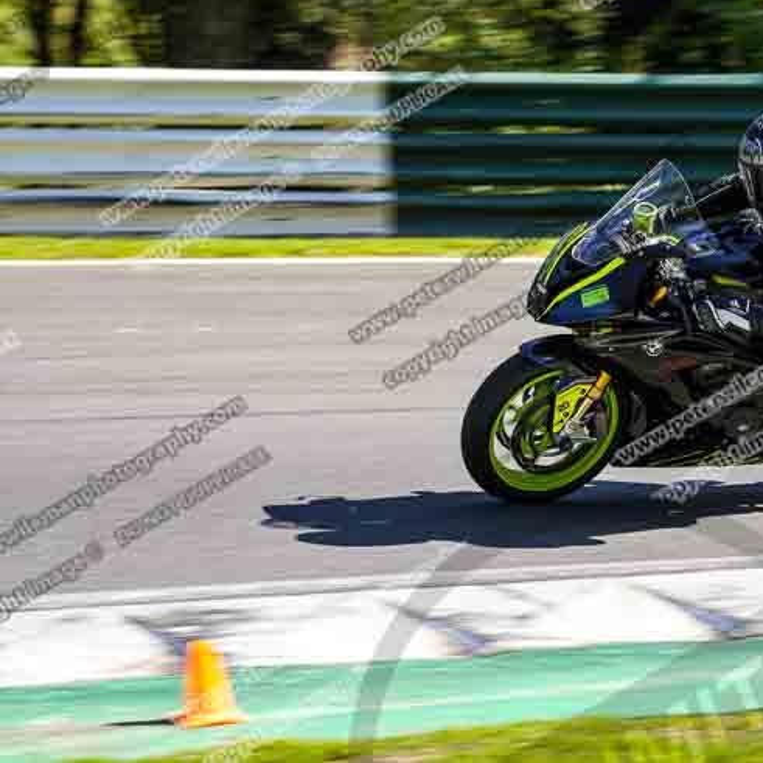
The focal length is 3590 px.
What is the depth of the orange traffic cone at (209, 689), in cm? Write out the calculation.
Edge pixels: (206, 639), (206, 726)
Real size ≈ 26.8 cm
Size in the image = 726 - 639 = 87 px
Depth = focal length · real size / size in the image = 3590 · 26.8 / 87 = 1105.9 cm
